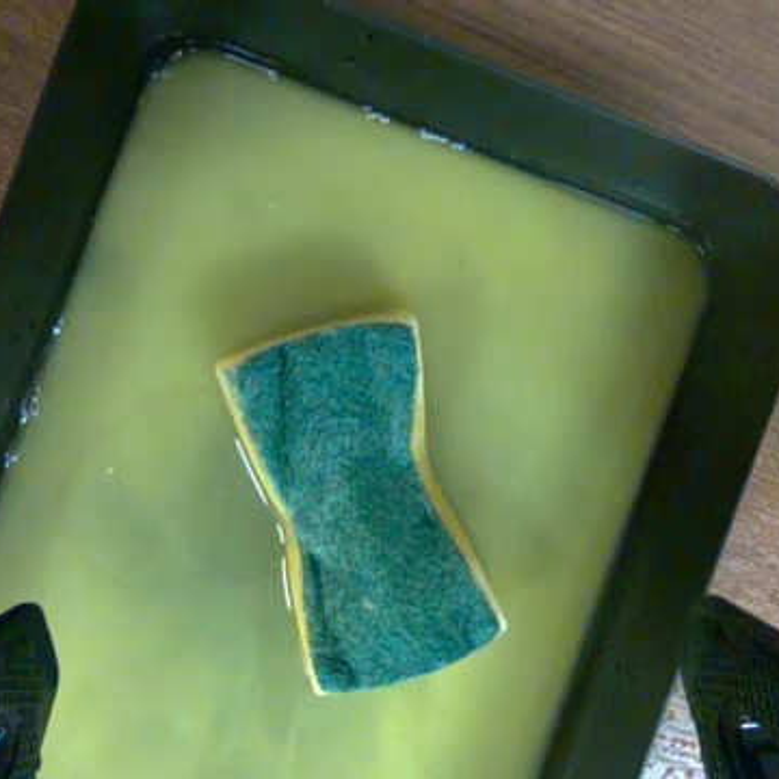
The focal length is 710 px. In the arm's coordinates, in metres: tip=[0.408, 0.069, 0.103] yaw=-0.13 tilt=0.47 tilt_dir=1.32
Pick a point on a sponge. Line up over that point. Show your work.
Sponge: pixel (394, 604)
Going straight down, the gripper lands at: (351, 533)
Offset right in the picture: about 0.010 m
Offset up in the picture: about -0.018 m
Picture right, in the arm's axes = (cos(yaw), sin(yaw)) = (cos(-0.13), sin(-0.13)) = (0.992, -0.130)
Picture up, in the arm's axes = (-sin(yaw), cos(yaw)) = (0.130, 0.992)
Move = offset right * picture right + offset up * picture up = 0.010 * (0.992, -0.130) + (-0.018) * (0.130, 0.992) = (0.008, -0.019) m
Goal = tip + move = (0.408, 0.069) + (0.008, -0.019) = (0.416, 0.050) m
Distance to move = sqrt(0.008^2 + (-0.019)^2) = 0.021 m
Lined up to begin with (within 0.02 m)? 0.021 >= 0.02, so no
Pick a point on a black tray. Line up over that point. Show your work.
Black tray: pixel (394, 72)
Going straight down, the gripper lands at: (351, 533)
Offset right in the picture: about 0.010 m
Offset up in the picture: about 0.120 m
Picture right, in the arm's axes = (cos(yaw), sin(yaw)) = (cos(-0.13), sin(-0.13)) = (0.992, -0.130)
Picture up, in the arm's axes = (-sin(yaw), cos(yaw)) = (0.130, 0.992)
Move = offset right * picture right + offset up * picture up = 0.010 * (0.992, -0.130) + 0.120 * (0.130, 0.992) = (0.026, 0.118) m
Goal = tip + move = (0.408, 0.069) + (0.026, 0.118) = (0.434, 0.187) m
Distance to move = sqrt(0.026^2 + 0.118^2) = 0.121 m
Lined up to begin with (within 0.02 m)? 0.121 >= 0.02, so no
